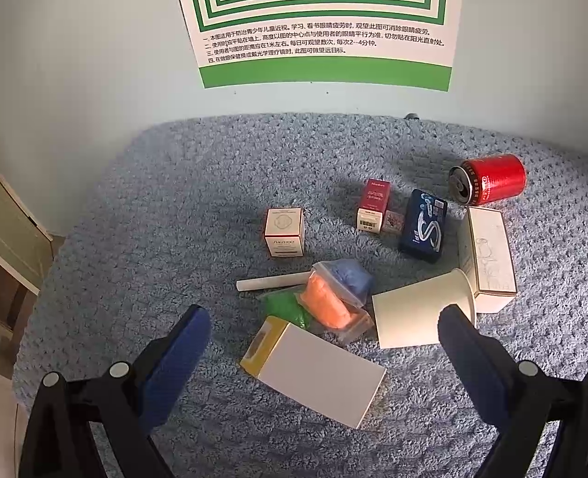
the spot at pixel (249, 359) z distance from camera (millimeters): 239
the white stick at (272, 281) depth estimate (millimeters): 311
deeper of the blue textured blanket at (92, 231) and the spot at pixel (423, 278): blue textured blanket at (92, 231)
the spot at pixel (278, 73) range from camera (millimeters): 482
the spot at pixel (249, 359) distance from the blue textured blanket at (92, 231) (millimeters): 397
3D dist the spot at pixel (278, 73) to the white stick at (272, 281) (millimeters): 401
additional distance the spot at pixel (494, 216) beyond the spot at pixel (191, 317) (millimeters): 167
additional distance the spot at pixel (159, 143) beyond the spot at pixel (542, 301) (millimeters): 317
